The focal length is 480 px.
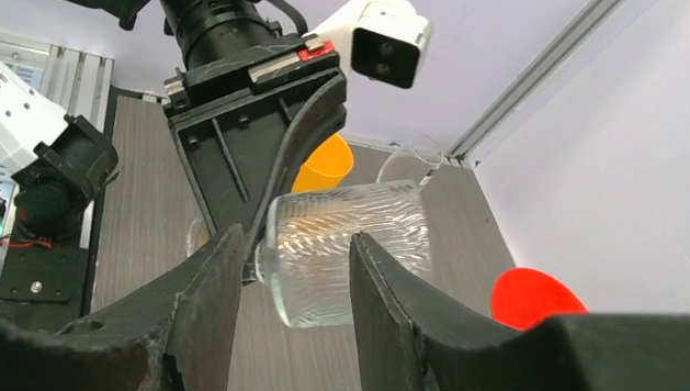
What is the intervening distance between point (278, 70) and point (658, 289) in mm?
696

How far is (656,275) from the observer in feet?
2.369

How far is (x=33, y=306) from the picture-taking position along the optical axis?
0.456 m

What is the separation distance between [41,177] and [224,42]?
270mm

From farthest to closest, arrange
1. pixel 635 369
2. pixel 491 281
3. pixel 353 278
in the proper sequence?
pixel 491 281, pixel 353 278, pixel 635 369

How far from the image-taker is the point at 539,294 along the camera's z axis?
0.306 meters

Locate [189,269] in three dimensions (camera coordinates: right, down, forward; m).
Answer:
(-0.035, 0.017, 0.104)

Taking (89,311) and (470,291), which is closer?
(89,311)

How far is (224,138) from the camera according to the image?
24.8 cm

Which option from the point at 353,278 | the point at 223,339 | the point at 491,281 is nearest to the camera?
the point at 223,339

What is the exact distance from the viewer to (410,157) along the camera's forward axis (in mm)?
954

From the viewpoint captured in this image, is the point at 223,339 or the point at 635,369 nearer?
the point at 635,369

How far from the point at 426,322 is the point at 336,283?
0.137m

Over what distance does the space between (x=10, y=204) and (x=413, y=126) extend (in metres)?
0.730

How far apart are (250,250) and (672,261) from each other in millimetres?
696

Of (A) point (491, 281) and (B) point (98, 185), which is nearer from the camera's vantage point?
(B) point (98, 185)

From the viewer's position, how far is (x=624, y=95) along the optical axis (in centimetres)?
79.4

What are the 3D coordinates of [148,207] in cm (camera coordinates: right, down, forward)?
(-25.6, 1.5, 59.7)

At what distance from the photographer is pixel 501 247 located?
91.2cm

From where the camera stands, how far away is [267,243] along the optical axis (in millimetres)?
218

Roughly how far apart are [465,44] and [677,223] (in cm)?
42.2

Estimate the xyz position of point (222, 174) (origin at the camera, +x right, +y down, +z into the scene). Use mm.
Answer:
(-66, -11, 247)

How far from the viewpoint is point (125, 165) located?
2.026ft
